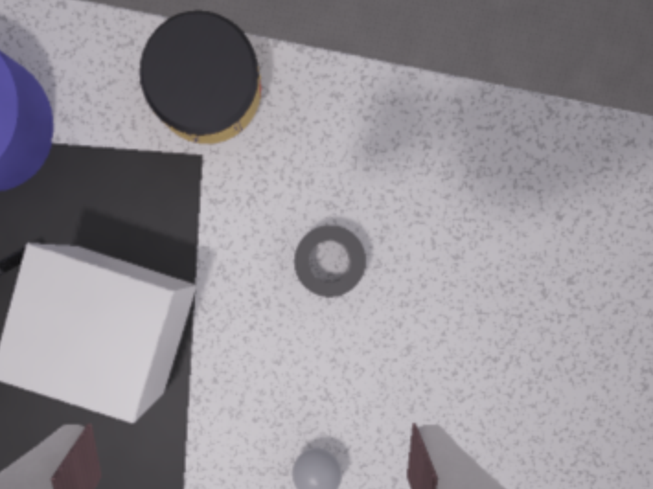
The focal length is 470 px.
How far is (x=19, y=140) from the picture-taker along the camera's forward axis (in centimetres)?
32.9

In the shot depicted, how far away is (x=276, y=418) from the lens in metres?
0.37

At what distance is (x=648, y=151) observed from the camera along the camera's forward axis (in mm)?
400

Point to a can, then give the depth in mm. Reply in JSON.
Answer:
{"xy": [201, 76], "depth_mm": 344}

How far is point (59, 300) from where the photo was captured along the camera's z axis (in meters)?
0.29

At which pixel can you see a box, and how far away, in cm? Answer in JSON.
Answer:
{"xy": [92, 329], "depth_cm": 29.6}

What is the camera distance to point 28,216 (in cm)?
36.6

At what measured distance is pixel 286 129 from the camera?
0.38 m

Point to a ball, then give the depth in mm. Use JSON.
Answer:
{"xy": [317, 475], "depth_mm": 336}

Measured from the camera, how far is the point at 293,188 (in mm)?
381

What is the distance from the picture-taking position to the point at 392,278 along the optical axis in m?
0.38

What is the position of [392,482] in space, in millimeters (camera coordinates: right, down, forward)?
(54, 200, 378)

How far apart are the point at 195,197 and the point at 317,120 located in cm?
11.2

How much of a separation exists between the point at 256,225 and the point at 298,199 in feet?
0.13

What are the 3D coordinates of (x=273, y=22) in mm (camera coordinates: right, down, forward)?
(-141, -542, 1256)
